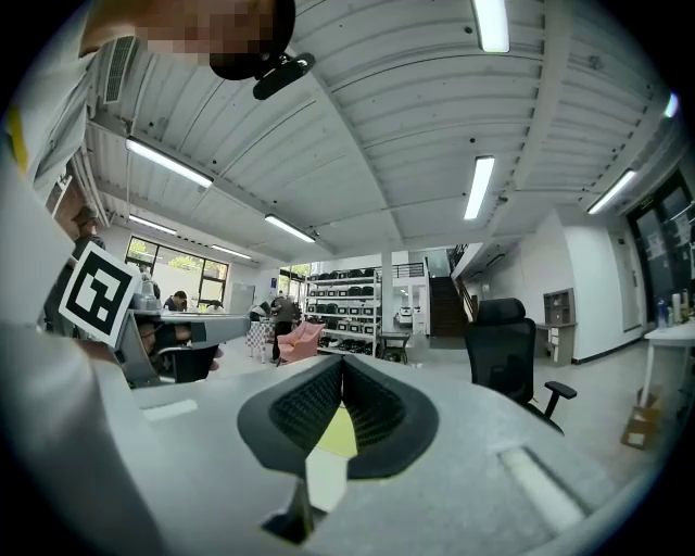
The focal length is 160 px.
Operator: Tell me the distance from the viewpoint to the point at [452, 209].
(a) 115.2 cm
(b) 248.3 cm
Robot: b
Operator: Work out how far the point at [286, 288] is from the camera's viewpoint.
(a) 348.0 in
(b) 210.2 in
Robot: b
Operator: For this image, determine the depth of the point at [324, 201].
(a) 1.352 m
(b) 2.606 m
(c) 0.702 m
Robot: b
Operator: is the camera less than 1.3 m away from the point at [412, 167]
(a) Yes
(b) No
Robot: b
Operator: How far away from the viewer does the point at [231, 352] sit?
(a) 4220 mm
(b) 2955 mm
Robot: b
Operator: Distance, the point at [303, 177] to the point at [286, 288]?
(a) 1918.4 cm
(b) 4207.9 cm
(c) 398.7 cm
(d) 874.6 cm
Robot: c
